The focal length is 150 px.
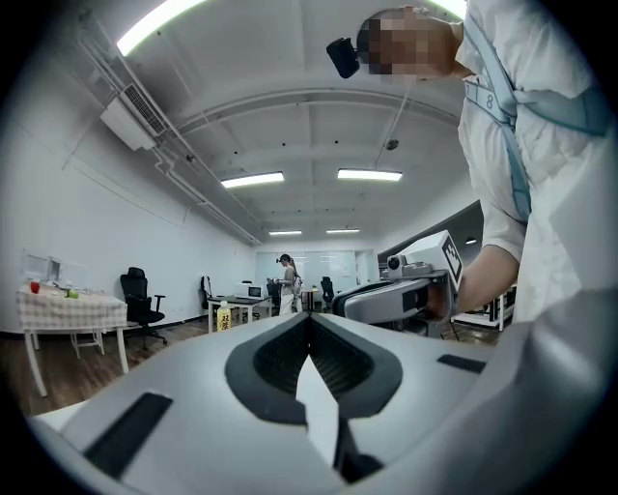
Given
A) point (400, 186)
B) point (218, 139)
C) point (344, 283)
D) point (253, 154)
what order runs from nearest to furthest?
point (218, 139) < point (253, 154) < point (400, 186) < point (344, 283)

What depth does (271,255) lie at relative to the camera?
592.3cm

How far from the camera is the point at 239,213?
4756 millimetres

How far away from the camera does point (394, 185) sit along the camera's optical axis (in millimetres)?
3631

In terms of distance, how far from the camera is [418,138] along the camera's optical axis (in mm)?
2087

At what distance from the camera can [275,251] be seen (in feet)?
19.575

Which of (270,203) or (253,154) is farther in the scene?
(270,203)

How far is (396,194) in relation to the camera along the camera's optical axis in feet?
13.457

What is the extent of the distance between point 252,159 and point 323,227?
13.389 ft

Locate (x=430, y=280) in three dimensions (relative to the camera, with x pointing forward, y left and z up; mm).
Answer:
(147, -150, -44)

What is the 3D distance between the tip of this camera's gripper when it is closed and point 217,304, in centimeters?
249.9

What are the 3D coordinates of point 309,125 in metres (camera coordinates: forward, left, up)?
(2.015, -0.017, 1.993)

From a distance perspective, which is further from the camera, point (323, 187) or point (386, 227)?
point (386, 227)

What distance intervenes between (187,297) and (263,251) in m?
3.536

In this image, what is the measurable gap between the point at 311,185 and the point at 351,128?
1895mm

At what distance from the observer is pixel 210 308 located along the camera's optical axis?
76.39 inches

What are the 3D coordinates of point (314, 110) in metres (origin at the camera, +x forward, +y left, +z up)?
(1.826, -0.093, 2.140)

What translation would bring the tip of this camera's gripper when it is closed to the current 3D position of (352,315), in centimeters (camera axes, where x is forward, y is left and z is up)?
(1.8, -3.4, -1.4)

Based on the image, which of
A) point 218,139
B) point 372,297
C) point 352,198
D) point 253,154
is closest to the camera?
point 372,297

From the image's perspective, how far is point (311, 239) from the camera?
6112mm

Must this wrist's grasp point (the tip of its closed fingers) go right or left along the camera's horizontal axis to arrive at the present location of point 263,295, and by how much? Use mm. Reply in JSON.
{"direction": "left", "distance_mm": 805}

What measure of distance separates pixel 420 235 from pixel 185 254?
584.9 centimetres

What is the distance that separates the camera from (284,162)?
2.975 m

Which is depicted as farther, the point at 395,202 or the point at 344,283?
the point at 344,283

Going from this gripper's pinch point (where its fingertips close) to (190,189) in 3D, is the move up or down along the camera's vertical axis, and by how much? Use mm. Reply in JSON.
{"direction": "up", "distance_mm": 1136}

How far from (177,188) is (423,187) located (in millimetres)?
5833

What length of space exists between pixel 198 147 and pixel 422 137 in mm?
4470
